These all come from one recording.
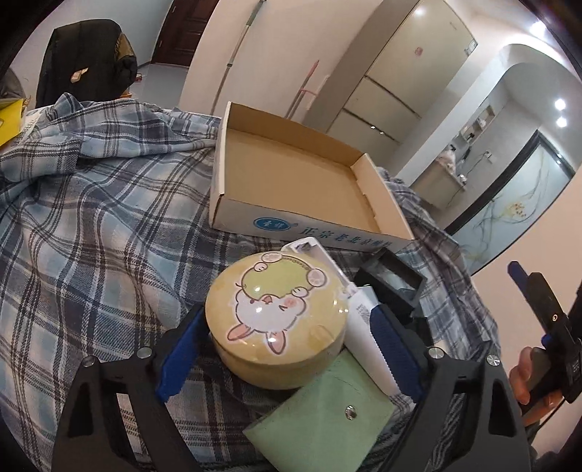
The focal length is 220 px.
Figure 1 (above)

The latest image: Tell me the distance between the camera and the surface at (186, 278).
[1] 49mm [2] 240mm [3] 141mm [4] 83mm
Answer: [3] 141mm
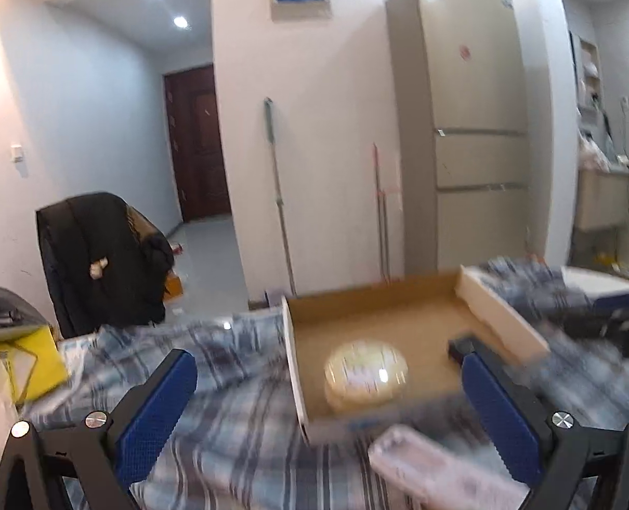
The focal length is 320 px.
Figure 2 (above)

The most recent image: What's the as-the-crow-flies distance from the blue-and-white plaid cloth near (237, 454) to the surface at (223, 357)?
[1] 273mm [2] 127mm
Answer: [2] 127mm
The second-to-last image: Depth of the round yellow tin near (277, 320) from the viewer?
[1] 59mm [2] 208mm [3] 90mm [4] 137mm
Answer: [3] 90mm
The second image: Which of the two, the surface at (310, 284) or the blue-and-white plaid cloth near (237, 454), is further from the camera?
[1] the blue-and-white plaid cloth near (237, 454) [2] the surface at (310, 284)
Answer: [2] the surface at (310, 284)
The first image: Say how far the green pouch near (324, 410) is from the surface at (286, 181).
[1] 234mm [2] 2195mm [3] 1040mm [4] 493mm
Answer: [1] 234mm
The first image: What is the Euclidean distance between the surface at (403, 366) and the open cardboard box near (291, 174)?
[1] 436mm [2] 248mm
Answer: [2] 248mm
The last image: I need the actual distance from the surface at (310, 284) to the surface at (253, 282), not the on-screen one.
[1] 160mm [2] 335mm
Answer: [2] 335mm
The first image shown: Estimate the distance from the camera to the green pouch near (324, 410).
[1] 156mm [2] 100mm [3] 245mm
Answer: [2] 100mm
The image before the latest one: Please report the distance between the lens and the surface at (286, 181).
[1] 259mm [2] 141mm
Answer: [1] 259mm
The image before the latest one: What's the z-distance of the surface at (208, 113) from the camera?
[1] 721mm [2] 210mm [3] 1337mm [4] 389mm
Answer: [3] 1337mm
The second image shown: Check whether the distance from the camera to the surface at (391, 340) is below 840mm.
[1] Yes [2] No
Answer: [1] Yes
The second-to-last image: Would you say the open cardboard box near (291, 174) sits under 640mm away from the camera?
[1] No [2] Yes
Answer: [2] Yes
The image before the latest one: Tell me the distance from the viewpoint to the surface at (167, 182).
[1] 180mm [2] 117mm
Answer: [1] 180mm
